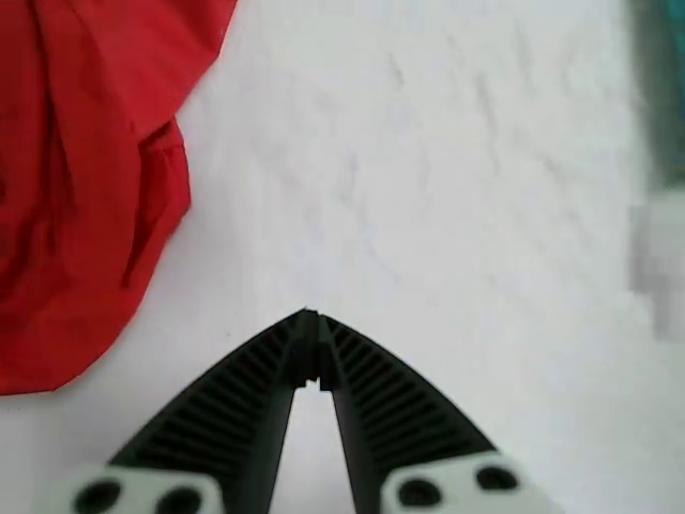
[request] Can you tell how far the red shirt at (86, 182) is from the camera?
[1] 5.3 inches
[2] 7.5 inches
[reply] [2] 7.5 inches
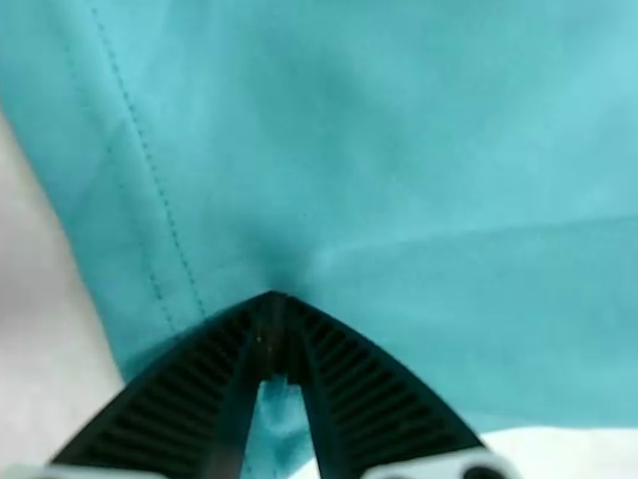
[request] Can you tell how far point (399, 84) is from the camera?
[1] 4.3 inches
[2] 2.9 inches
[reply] [1] 4.3 inches
